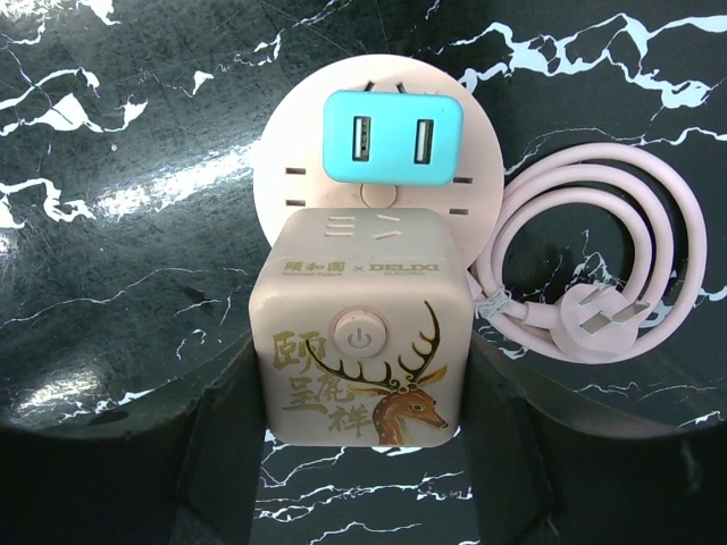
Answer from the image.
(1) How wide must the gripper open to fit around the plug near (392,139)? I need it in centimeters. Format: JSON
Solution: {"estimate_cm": 2.5}
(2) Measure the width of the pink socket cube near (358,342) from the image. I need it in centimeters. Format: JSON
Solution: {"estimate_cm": 5.5}
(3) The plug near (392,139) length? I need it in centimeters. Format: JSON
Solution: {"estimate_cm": 4.0}
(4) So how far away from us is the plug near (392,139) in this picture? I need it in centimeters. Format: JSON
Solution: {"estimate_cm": 12.7}
